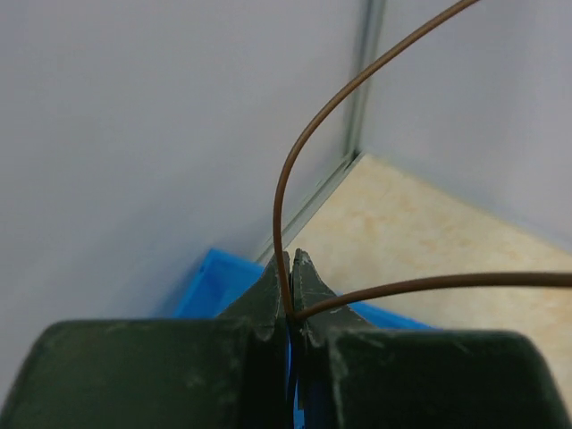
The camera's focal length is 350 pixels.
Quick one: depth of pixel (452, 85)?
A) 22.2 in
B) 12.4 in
A

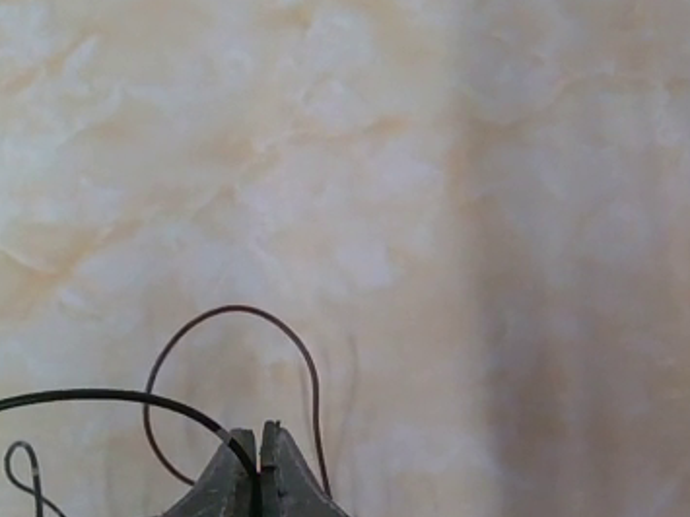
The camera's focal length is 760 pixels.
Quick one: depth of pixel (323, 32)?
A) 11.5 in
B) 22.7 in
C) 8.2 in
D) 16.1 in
A

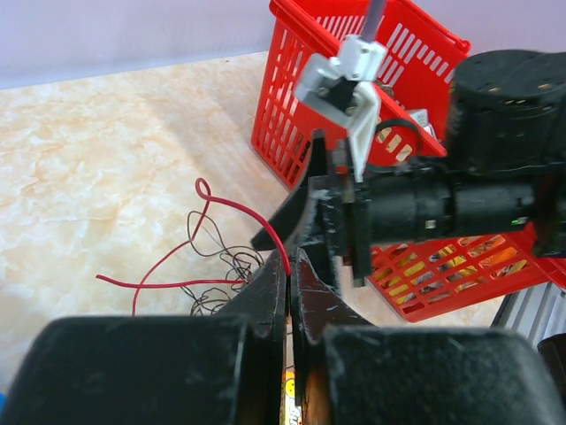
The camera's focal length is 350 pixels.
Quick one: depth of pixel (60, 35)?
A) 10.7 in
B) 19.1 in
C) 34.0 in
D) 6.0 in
B

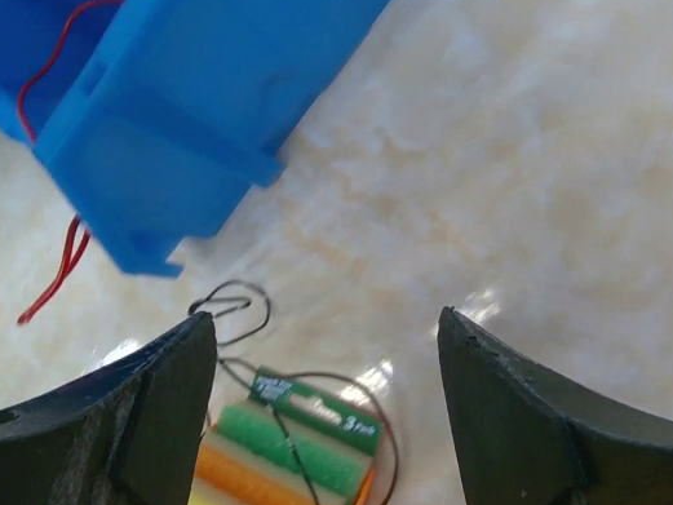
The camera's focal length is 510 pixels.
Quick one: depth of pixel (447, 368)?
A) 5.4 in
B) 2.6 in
A

